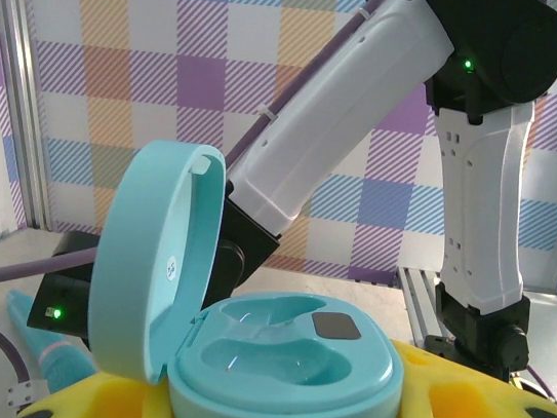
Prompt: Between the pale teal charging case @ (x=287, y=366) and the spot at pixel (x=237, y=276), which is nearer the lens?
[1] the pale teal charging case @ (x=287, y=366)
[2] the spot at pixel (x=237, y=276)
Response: 1

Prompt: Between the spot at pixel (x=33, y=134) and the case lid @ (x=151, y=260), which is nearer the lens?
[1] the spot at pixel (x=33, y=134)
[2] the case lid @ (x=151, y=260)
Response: 2

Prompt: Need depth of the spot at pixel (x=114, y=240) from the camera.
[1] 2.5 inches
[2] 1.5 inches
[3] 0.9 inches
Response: 1

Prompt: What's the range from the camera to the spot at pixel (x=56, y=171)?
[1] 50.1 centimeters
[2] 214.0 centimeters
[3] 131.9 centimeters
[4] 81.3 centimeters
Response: 4

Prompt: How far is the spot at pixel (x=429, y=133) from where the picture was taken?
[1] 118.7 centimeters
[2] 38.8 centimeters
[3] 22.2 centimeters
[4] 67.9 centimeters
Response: 4

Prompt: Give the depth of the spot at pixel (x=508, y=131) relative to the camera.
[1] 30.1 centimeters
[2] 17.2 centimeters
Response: 1

